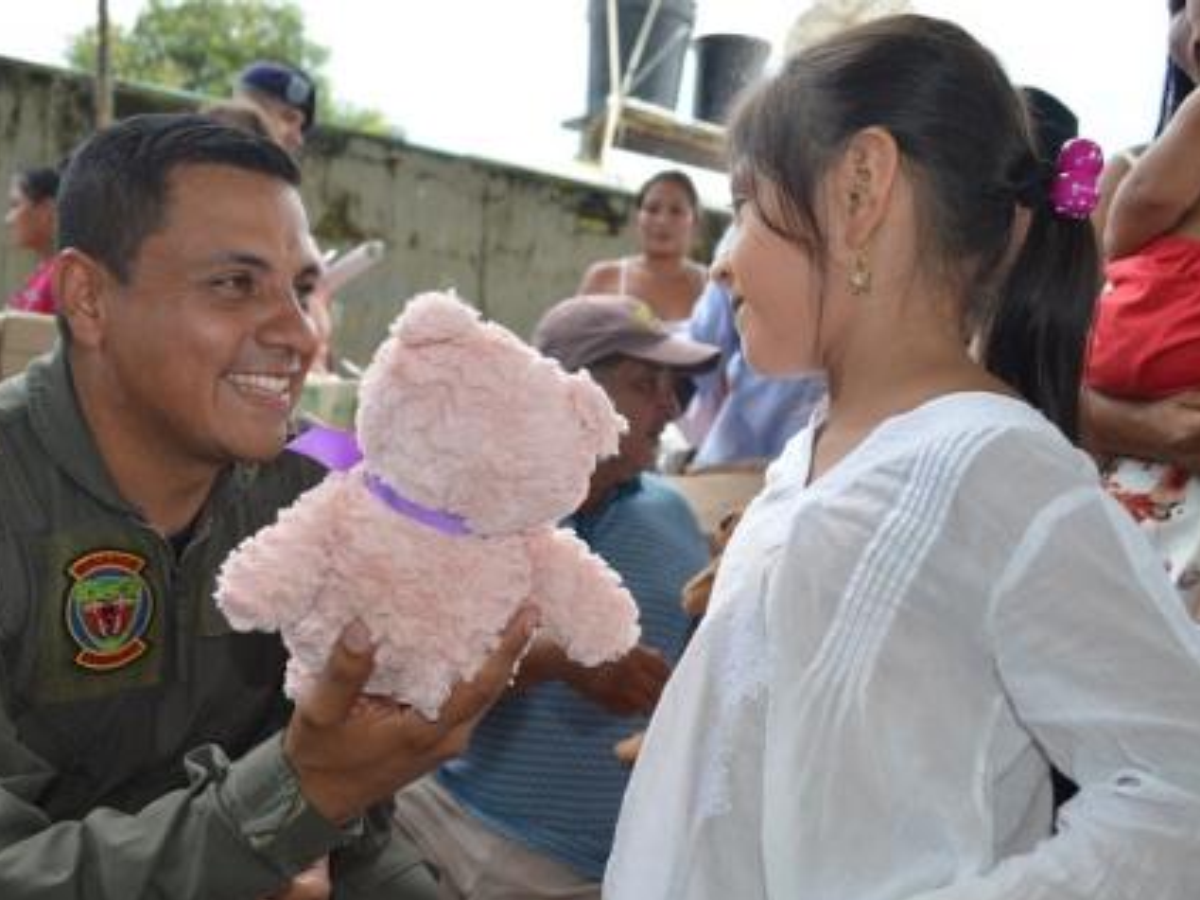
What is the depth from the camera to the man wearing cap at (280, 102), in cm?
437.9
